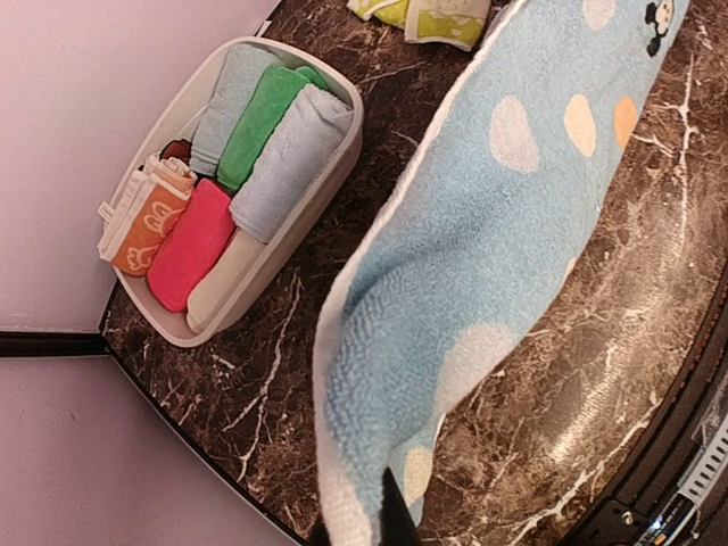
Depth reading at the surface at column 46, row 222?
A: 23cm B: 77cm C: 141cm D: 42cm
D
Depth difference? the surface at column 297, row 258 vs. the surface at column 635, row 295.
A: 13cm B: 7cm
A
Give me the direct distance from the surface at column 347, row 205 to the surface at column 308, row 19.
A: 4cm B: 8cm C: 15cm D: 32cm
D
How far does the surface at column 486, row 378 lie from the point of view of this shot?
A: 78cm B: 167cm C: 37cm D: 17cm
C
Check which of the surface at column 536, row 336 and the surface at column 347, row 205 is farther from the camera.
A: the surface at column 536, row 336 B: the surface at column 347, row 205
B
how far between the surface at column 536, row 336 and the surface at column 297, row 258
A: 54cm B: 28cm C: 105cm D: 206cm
B
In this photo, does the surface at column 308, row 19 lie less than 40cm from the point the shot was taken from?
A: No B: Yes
A
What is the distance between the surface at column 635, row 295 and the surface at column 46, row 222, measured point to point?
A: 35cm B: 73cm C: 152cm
B
